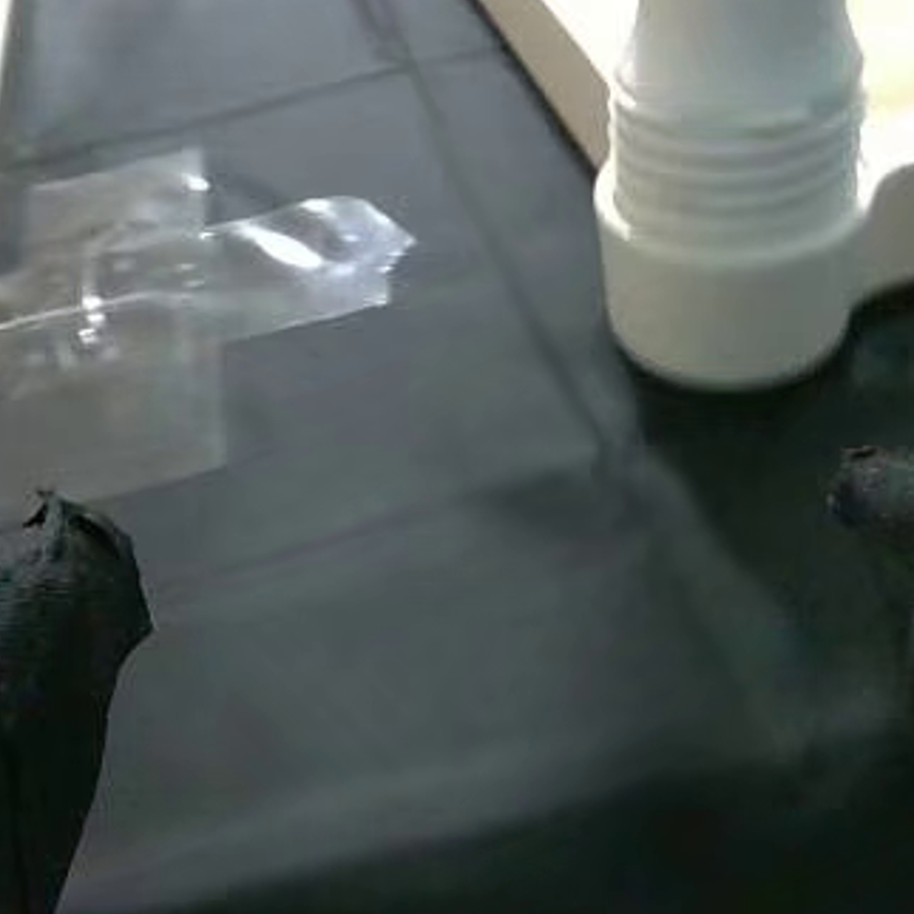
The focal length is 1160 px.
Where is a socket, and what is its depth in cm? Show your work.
Location: (722, 290)
Edge pixels: (623, 54), (859, 55)
Apparent size = sqrt((859 - 623)**2 + (55 - 54)**2) = 236 px
Physical size ~ 4.3 cm
Depth = focal length * physical size / apparent size = 1160 * 4.3 / 236 = 21.1 cm
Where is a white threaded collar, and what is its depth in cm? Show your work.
Location: (722, 146)
Edge pixels: (623, 52), (862, 54)
Apparent size = sqrt((862 - 623)**2 + (54 - 52)**2) = 239 px
Physical size ~ 4.4 cm
Depth = focal length * physical size / apparent size = 1160 * 4.4 / 239 = 21.4 cm
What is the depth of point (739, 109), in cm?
21.4
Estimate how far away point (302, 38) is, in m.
0.417
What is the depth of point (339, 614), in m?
0.220
